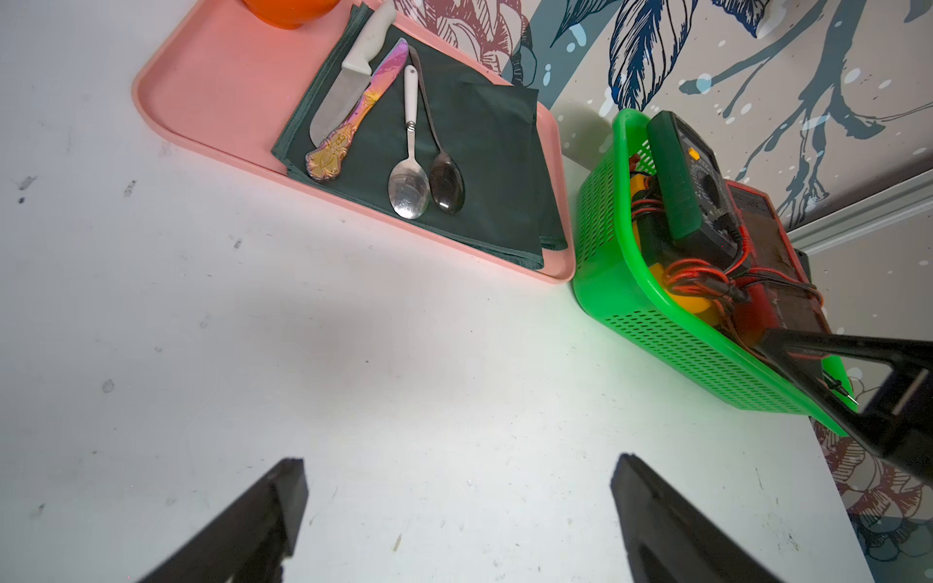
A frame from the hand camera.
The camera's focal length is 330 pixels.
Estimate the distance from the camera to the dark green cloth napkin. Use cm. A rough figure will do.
Somewhere near 34 centimeters.
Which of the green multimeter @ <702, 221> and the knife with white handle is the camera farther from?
The knife with white handle is the more distant one.
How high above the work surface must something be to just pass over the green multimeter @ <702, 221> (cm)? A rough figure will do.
Its top is 14 centimeters up.
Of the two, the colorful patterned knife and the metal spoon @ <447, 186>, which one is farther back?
Probably the metal spoon.
